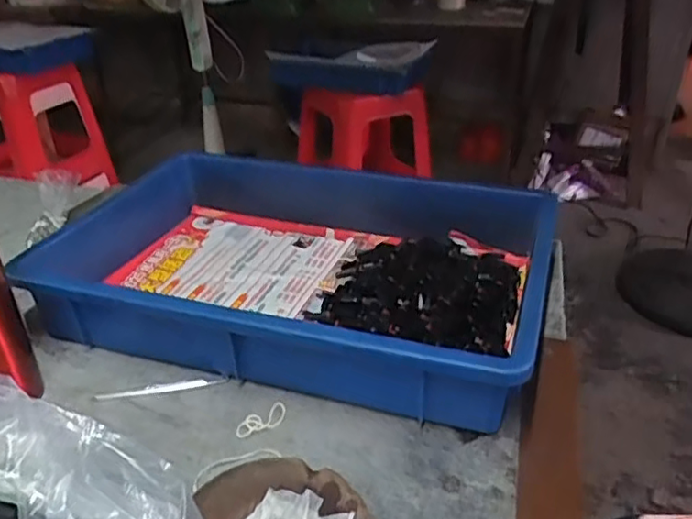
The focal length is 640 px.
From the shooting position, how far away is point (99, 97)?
8.895ft

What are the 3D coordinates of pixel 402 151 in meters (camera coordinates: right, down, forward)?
(0.215, -0.408, 2.425)

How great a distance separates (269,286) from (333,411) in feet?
0.605

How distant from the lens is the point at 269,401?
502 mm

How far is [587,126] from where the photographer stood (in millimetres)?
2422

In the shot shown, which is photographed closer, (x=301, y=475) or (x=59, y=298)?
(x=301, y=475)

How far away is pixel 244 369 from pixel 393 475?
0.144 metres

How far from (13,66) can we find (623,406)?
2.006 m

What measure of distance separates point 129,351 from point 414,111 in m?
1.758

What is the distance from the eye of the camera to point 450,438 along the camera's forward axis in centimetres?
46.4

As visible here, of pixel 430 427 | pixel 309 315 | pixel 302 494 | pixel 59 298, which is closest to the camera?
pixel 302 494

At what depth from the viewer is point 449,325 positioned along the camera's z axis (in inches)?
21.35

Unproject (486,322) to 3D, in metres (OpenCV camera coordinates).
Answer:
(0.122, 0.054, 0.556)

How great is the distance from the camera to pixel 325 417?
483 millimetres

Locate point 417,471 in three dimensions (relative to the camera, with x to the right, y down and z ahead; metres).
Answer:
(0.049, 0.145, 0.439)

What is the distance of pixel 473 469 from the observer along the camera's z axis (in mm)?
437

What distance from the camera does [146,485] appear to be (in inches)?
12.09

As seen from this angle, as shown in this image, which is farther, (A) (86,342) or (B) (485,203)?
(B) (485,203)

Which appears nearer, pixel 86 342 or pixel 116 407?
pixel 116 407

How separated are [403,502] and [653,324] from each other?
4.589ft

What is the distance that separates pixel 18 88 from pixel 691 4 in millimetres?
2056

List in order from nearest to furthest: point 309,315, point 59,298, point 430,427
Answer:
point 430,427, point 59,298, point 309,315

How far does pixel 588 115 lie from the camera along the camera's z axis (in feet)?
8.093
